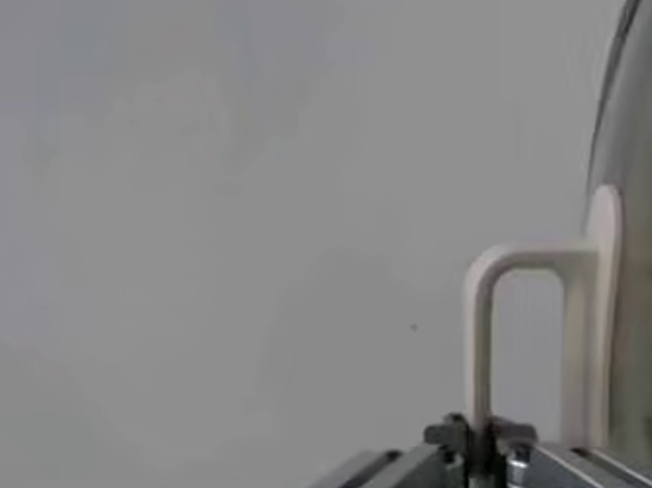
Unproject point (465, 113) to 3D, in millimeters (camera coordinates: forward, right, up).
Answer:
(505, 111, 103)

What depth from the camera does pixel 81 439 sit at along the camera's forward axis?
0.595 metres

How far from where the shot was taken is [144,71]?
0.538 m

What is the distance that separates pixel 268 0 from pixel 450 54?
143mm

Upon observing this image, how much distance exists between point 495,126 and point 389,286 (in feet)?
0.507

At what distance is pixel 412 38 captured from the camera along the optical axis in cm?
50.2

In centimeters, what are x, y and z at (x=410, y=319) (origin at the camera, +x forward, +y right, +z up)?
(53.6, 7.2, -6.3)

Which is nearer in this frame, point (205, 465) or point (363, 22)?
point (363, 22)

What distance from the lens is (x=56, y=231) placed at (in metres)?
0.567

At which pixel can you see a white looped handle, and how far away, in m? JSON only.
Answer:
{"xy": [521, 333], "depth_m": 0.521}

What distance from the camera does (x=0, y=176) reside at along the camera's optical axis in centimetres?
56.7

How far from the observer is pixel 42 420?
0.596 m

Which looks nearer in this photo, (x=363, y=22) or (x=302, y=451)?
(x=363, y=22)

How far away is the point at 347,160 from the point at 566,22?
19.9cm

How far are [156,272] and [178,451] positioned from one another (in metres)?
0.159

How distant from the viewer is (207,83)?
0.532 m

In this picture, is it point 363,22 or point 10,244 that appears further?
point 10,244

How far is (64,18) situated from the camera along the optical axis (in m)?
0.540
